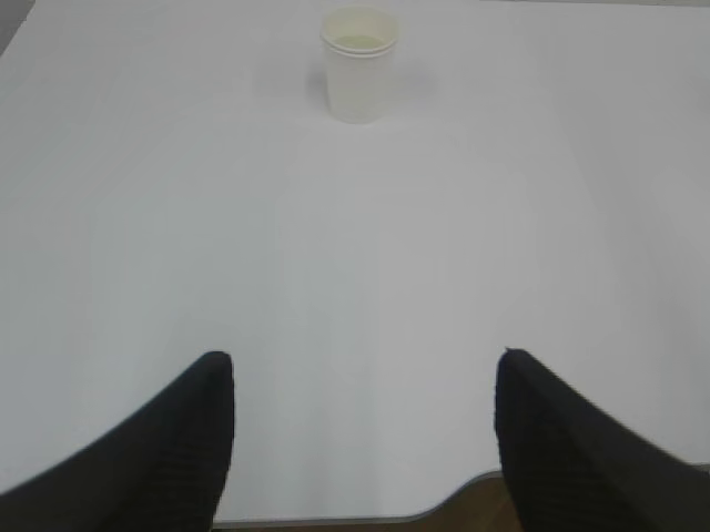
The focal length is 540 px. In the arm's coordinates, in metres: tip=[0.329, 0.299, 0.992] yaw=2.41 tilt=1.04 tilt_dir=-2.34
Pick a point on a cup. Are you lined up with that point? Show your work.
Cup: at (358, 33)
Spot straight below the gripper: below the image
Error right in the image ~ 0.009 m
Error up in the image ~ 0.410 m
Image right, in the arm's axes = (cos(yaw), sin(yaw)) = (cos(2.41), sin(2.41)) = (-0.744, 0.668)
Image up, in the arm's axes = (-sin(yaw), cos(yaw)) = (-0.668, -0.744)
Move = error right * image right + error up * image up = 0.009 * (-0.744, 0.668) + 0.410 * (-0.668, -0.744) = (-0.281, -0.299) m
Target = tip + move = (0.329, 0.299) + (-0.281, -0.299) = (0.048, 0.000) m
Distance to move = sqrt((-0.281)**2 + (-0.299)**2) = 0.410 m
Lined up (within 0.02 m)? 0.410 >= 0.02, so no
